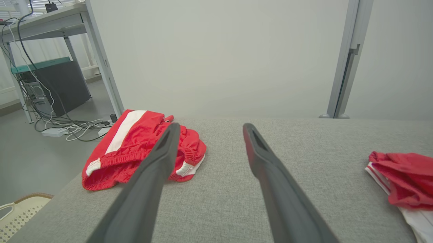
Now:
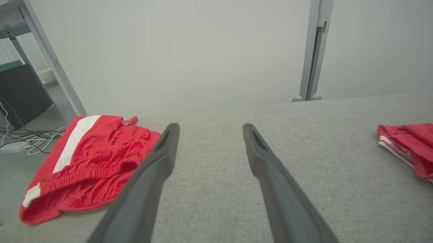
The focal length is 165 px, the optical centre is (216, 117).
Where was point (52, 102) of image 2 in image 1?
[90, 97]
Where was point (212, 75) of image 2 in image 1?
[242, 85]
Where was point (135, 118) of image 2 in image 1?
[172, 116]
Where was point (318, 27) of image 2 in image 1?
[350, 49]
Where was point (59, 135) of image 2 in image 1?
[94, 126]
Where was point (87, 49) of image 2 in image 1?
[134, 53]
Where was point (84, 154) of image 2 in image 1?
[133, 140]
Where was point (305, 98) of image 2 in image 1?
[333, 116]
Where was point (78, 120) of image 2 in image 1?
[128, 113]
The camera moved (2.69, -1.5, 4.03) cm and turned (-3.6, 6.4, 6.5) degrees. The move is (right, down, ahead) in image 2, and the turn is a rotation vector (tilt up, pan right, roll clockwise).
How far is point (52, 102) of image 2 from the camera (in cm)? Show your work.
In image 1: (90, 97)
Lens distortion: too large to triangulate
Depth by eye ~ 167.3 cm
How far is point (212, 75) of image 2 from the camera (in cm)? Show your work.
In image 1: (242, 85)
Lens distortion: small
With the camera's turn undone = (242, 85) rotated by (3.6, -6.4, -6.5) degrees = (219, 73)
Disparity in x = 219 - 212 = 7 px, too small to triangulate
Depth by eye ~ 64.2 cm
